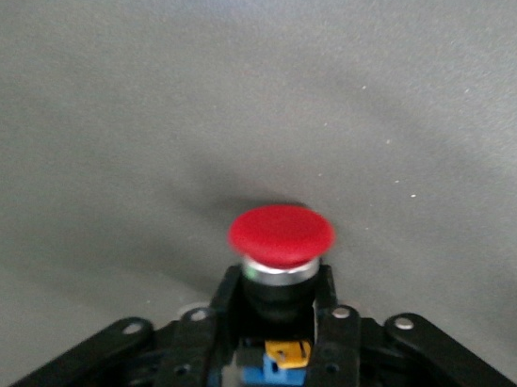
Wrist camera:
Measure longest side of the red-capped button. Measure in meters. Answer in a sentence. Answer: I make the red-capped button about 0.039 m.
